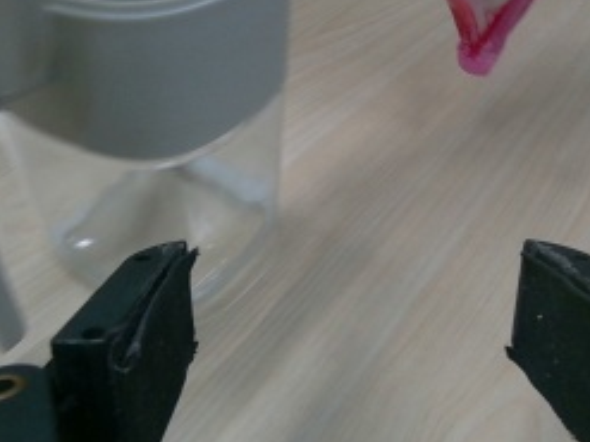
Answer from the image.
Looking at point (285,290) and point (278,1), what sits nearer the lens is point (278,1).
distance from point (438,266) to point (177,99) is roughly 0.124 m
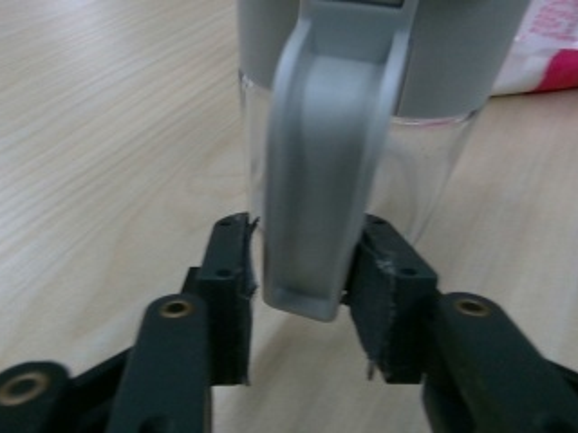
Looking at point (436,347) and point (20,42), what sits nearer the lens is point (436,347).
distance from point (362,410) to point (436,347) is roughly 0.062 m
